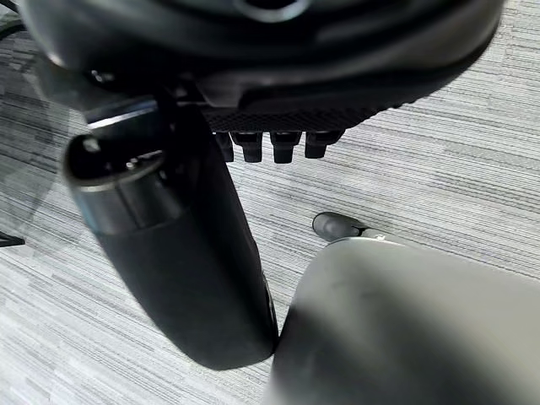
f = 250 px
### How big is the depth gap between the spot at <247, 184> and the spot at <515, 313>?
Approx. 53.1 cm.

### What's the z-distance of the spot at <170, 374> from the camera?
Approx. 70.4 cm.

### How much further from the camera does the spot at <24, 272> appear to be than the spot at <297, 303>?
Approx. 75.7 cm.

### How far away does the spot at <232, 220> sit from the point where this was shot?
Approx. 6.3 cm.

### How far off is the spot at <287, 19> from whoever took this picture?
Approx. 4.2 cm.

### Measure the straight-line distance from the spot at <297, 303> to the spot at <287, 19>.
Approx. 9.4 cm.

